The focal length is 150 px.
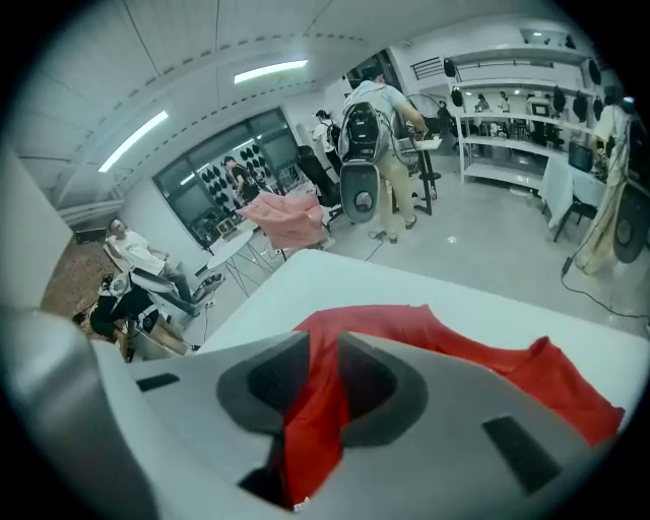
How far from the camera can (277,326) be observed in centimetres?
24.1

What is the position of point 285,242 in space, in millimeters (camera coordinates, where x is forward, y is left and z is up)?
(1567, 393, 158)

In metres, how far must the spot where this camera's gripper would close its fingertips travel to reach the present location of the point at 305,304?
0.155

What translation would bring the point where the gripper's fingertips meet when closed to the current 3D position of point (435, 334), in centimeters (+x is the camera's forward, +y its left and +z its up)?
(2.2, -12.3, -2.7)

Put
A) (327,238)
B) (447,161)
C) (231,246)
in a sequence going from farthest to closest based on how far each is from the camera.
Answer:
1. (447,161)
2. (327,238)
3. (231,246)

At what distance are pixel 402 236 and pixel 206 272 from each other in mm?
3984

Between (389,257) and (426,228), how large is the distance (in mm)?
565

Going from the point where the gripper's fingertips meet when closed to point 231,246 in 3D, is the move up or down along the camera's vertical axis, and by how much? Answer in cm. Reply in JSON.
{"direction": "up", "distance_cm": 14.8}

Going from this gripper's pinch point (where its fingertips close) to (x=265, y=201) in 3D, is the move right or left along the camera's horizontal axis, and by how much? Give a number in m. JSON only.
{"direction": "left", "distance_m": 0.698}

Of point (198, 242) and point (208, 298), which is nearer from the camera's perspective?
point (208, 298)

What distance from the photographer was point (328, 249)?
70.47 inches

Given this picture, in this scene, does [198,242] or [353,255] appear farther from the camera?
[198,242]

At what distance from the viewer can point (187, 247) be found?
292.7 cm

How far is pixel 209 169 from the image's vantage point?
2868 millimetres

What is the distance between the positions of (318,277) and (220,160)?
4318 millimetres

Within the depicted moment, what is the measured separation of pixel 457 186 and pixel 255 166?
425.9 centimetres

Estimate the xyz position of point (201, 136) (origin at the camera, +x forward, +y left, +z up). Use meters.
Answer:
(2.381, 2.789, 2.767)

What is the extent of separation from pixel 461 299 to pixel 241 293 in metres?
2.161

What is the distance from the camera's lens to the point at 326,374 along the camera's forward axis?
13.7 centimetres

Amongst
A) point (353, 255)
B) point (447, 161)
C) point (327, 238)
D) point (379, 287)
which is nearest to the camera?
point (379, 287)

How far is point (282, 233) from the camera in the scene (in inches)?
58.41

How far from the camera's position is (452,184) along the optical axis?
1811 millimetres

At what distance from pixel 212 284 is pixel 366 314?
280.3 cm

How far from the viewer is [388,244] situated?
4.798ft

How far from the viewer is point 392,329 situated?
149 millimetres

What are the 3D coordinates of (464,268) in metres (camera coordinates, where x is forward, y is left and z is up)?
(0.919, -1.072, -0.086)

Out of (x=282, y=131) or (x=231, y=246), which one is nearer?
(x=231, y=246)
